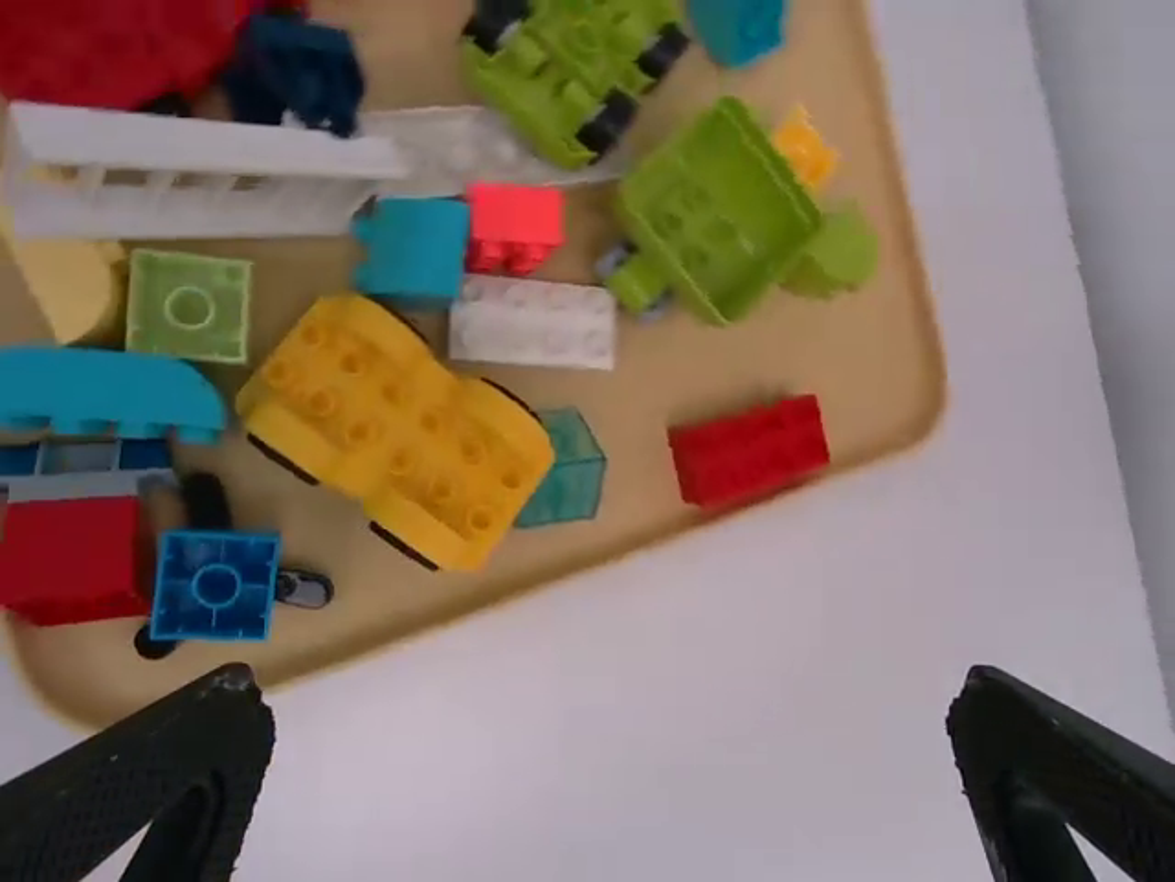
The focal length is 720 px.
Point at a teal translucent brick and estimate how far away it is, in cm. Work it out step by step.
Position in the image: (568, 469)
Edge pixels: (556, 522), (579, 414)
Apparent span = sqrt((579 - 556)^2 + (522 - 414)^2) = 110 px
True span ≈ 4.1 cm
Distance from the camera = focal length * true span / apparent span = 720 * 4.1 / 110 = 26.8 cm
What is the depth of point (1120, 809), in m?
0.065
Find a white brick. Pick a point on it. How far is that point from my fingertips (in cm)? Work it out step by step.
Where the fingertips would meet: pixel (606, 707), depth ≈ 9.5 cm
White brick: pixel (533, 324), depth ≈ 26.8 cm
Ahead = object depth - fingertip depth = 26.8 - 9.5 = 17.3 cm
Right of the fingertips ≈ -2.7 cm
Down from the fingertips ≈ -8.0 cm
Total distance = sqrt(ahead^2 + right^2 + down^2) = sqrt(17.3^2 + (-2.7)^2 + (-8.0)^2) = 19.3 cm
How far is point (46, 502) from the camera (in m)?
0.204
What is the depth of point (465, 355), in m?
0.259
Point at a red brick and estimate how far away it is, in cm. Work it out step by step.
Position in the image: (748, 451)
Edge pixels: (677, 475), (824, 433)
Apparent span = sqrt((824 - 677)^2 + (475 - 433)^2) = 153 px
True span ≈ 6.6 cm
Distance from the camera = focal length * true span / apparent span = 720 * 6.6 / 153 = 31.1 cm
